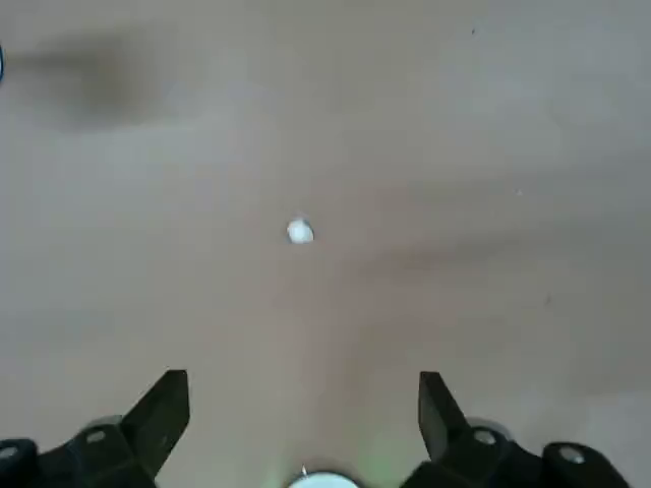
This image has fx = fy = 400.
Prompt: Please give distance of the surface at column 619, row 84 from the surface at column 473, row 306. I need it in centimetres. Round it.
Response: 35 centimeters.

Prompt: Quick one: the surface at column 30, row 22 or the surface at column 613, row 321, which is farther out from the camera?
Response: The surface at column 613, row 321.

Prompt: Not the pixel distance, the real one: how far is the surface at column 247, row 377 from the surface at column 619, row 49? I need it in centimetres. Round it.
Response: 69 centimeters.

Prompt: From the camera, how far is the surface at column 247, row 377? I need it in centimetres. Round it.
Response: 61 centimeters.

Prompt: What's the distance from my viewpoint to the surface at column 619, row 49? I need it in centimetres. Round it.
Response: 51 centimeters.

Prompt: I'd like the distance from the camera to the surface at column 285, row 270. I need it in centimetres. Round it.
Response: 57 centimeters.

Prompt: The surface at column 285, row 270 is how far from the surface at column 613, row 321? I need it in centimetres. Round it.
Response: 51 centimeters.

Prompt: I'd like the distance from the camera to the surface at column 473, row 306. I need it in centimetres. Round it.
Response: 59 centimeters.

